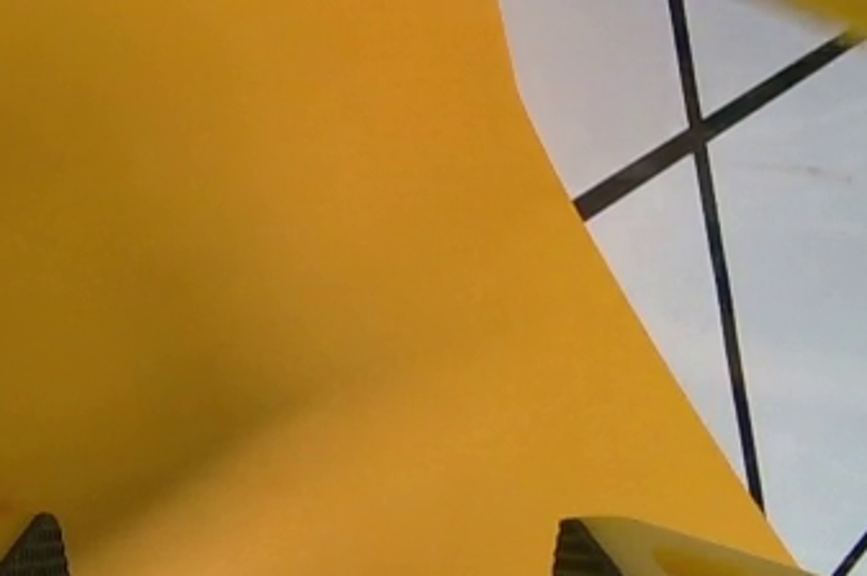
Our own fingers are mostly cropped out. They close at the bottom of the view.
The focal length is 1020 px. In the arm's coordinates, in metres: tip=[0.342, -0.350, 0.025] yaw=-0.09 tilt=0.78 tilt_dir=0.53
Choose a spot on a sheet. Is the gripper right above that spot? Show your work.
Sheet: pixel (119, 83)
Going straight down, the gripper lands at: (210, 513)
Error right in the picture ≈ -0.011 m
Error up in the picture ≈ 0.044 m
Picture right, in the arm's axes = (cos(yaw), sin(yaw)) = (cos(-0.09), sin(-0.09)) = (0.996, -0.090)
Picture up, in the arm's axes = (-sin(yaw), cos(yaw)) = (0.090, 0.996)
Move = error right · picture right + error up · picture up = -0.011 · (0.996, -0.090) + 0.044 · (0.090, 0.996) = (-0.007, 0.045) m
Target = tip + move = (0.342, -0.350) + (-0.007, 0.045) = (0.335, -0.305) m
Distance to move = √((-0.007)² + 0.045²) = 0.046 m
Lined up (within 0.02 m)? 0.046 ≥ 0.02, so no
